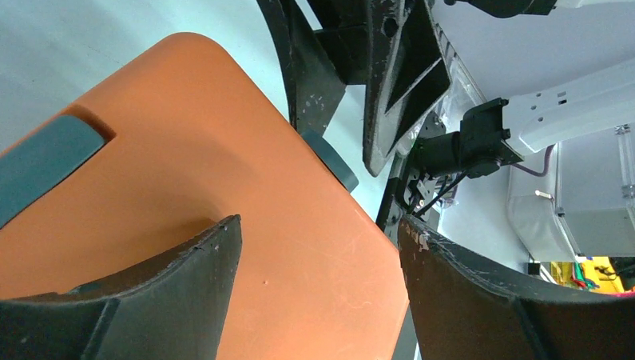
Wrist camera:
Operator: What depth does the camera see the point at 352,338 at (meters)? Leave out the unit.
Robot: 0.182
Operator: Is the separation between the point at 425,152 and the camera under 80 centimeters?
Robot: yes
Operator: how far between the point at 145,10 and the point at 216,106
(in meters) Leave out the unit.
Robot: 0.213
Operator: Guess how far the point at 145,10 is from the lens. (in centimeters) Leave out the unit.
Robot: 29.9
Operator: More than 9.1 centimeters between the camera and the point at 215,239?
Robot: yes
